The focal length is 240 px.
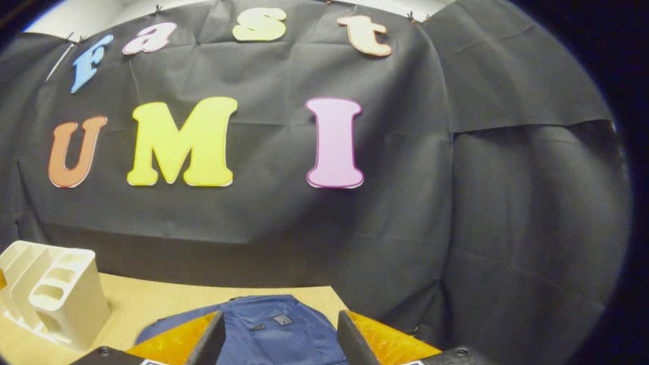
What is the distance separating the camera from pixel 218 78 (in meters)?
0.649

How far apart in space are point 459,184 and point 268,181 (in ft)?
1.930

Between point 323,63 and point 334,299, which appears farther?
point 323,63

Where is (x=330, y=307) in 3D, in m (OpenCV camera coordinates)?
(0.031, 0.393, 0.586)

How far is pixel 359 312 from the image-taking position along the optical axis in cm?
70.0

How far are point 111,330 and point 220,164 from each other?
58.3 cm

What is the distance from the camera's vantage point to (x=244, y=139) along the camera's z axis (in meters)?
0.645

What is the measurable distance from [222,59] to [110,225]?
729 millimetres

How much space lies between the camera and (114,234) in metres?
0.521

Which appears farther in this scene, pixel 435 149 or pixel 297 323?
pixel 435 149

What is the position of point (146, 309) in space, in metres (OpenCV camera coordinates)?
(-0.446, 0.349, 0.391)

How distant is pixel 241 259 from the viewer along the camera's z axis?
626 mm

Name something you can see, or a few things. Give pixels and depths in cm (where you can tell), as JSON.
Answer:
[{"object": "wooden table", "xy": [167, 295], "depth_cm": 49.6}, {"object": "blue schoolbag", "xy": [265, 353], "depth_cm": 28.8}, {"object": "bookshelf", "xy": [55, 295]}]

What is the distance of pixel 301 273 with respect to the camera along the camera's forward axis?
2.259 feet

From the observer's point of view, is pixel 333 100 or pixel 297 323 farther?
pixel 333 100

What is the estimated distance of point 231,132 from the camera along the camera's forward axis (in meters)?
0.640

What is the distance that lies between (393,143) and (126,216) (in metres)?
0.869

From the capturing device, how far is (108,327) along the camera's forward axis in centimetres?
26.1
